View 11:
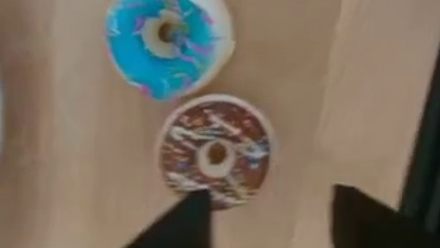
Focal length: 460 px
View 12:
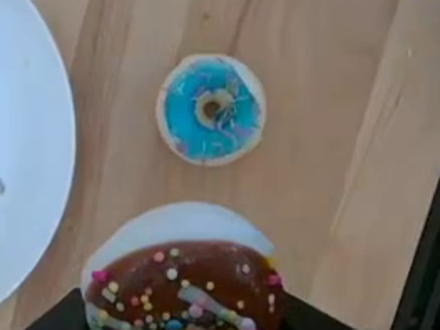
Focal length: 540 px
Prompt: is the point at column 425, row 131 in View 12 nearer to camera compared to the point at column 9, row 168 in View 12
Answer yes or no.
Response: No

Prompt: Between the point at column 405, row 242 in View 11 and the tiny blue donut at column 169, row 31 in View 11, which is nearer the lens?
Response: The point at column 405, row 242 in View 11

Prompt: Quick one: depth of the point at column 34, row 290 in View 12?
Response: 25.0 cm

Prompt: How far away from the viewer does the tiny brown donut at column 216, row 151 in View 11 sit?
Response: 18.8 cm

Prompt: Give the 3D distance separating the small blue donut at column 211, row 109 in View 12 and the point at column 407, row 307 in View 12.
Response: 14.0 cm

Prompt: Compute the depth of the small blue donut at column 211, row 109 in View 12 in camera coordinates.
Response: 24.5 cm

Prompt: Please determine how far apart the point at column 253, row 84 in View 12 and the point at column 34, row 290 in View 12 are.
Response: 14.1 cm

